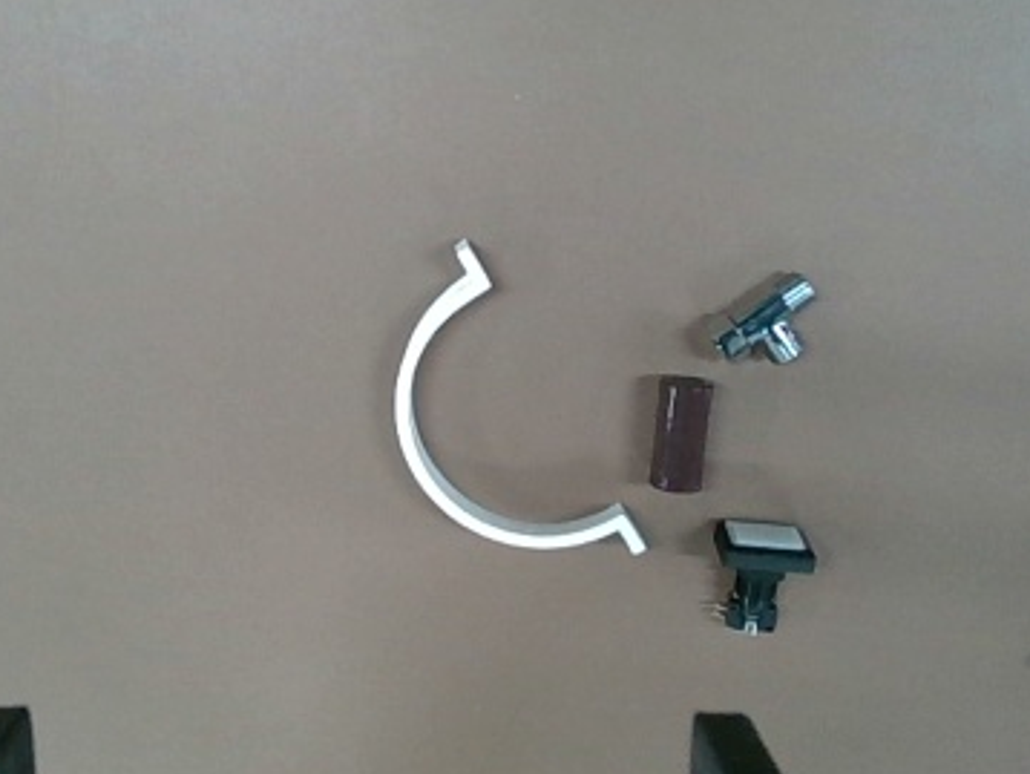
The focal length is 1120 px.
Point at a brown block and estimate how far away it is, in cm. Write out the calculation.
Pixel: (686, 435)
Endpoints: (673, 493), (686, 379)
Size in pixels = √((686 - 673)² + (493 - 379)²) = 115 px
True size ≈ 6.3 cm
Distance = focal length · true size / size in pixels = 1120 · 6.3 / 115 = 61.4 cm
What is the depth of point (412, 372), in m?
0.62
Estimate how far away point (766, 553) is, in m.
0.61
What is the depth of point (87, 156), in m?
0.62
